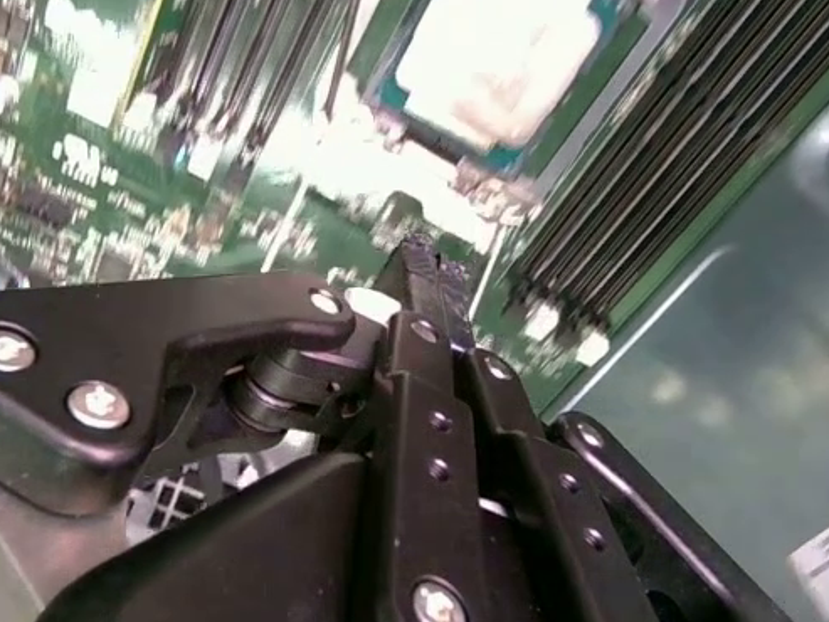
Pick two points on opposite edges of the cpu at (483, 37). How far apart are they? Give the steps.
Actual size ≈ 4.3 cm
Opposite edges: (430, 4), (566, 89)
Apparent size = √((566 − 430)² + (89 − 4)²) = 160 px
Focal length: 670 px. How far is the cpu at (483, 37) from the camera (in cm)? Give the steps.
Depth = focal length × actual size / apparent size = 670 × 4.3 / 160 = 18.0 cm
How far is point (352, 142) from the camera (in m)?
0.196
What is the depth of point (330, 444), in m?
0.117
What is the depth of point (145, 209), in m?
0.216
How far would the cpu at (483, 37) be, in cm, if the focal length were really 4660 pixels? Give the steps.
Depth = focal length × actual size / apparent size = 4660 × 4.3 / 160 = 125.2 cm
